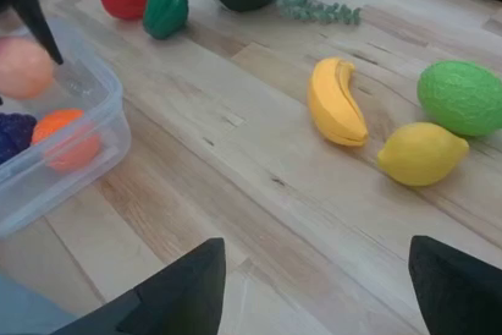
Query: If a box is put right beside the lime-green fruit located at (463, 93) on its left-hand side in the picture, is it horizontally closer to the banana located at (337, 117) than the lime-green fruit located at (463, 93) is?
a. no
b. yes
Result: b.
Query: If the picture were gradually cropped from its right side, which of the banana or the lemon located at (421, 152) would survive longer?
a. the banana
b. the lemon
Result: a.
Query: After releasing the orange fruit located at (66, 161), which way in the camera image should the wrist move to get to the lemon, left or right?
a. left
b. right
Result: b.
Query: If the aim is to nudge the orange fruit located at (66, 161) so it ends up nearer the lime-green fruit located at (463, 93), should the gripper contact the orange fruit located at (66, 161) on its left or right side from the camera's perspective?
a. left
b. right
Result: a.
